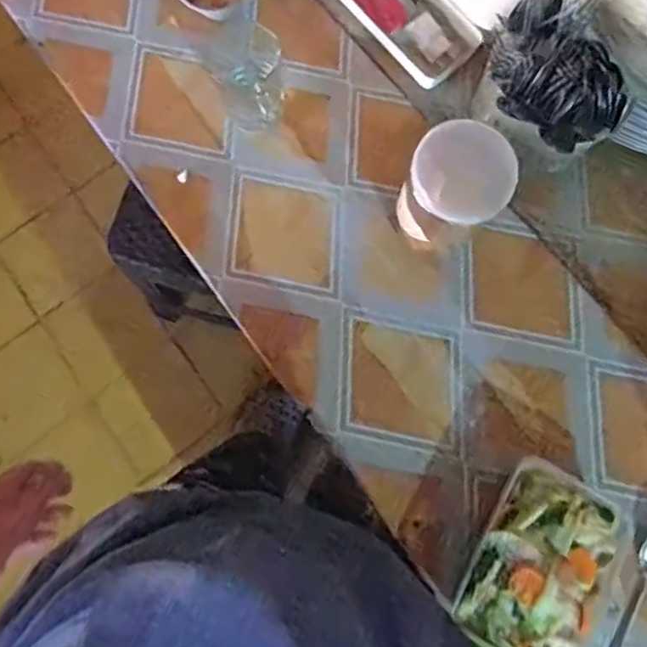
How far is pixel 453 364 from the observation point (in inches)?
28.14

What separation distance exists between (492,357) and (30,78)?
4.686 ft

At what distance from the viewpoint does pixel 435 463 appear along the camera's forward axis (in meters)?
0.71

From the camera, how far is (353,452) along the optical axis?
713 mm

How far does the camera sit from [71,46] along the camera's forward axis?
770mm

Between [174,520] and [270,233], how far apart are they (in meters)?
0.35

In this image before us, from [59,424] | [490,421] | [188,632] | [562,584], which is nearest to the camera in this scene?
[188,632]

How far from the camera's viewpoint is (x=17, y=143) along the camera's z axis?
1620mm

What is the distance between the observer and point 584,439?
70.7 centimetres

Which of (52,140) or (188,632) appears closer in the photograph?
(188,632)

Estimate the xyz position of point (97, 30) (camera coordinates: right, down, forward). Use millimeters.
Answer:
(-277, -358, 770)

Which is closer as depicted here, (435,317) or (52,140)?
(435,317)

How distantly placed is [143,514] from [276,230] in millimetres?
346

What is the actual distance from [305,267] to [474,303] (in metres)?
0.20

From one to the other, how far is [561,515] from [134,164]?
0.55 meters

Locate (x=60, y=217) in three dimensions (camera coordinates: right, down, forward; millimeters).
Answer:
(-617, -260, 1591)

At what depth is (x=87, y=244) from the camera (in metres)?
1.57

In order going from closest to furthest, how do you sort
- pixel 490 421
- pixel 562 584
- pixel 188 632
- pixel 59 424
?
pixel 188 632 → pixel 562 584 → pixel 490 421 → pixel 59 424

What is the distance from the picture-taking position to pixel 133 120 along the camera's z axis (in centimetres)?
74.8

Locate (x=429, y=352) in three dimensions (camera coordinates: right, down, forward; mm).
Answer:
(112, 24, 718)

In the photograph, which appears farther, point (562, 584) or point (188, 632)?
point (562, 584)

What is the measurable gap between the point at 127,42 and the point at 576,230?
56.8cm

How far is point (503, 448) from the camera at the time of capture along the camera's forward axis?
70.5 cm
